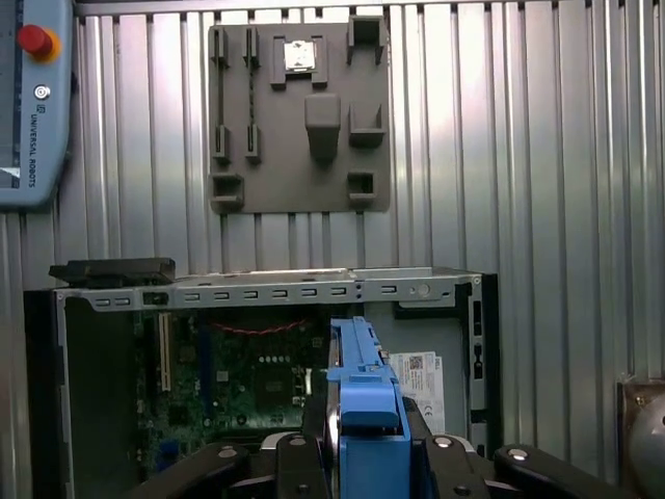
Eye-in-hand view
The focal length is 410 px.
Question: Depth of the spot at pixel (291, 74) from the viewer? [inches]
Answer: about 18.4 in

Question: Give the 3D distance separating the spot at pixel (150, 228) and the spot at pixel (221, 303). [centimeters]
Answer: about 22.5 cm

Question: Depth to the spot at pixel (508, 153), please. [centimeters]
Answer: about 48.2 cm

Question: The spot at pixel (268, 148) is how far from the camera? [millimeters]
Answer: about 472 mm

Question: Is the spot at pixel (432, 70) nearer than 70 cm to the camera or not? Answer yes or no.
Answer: yes

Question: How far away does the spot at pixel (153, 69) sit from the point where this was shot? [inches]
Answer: about 18.7 in

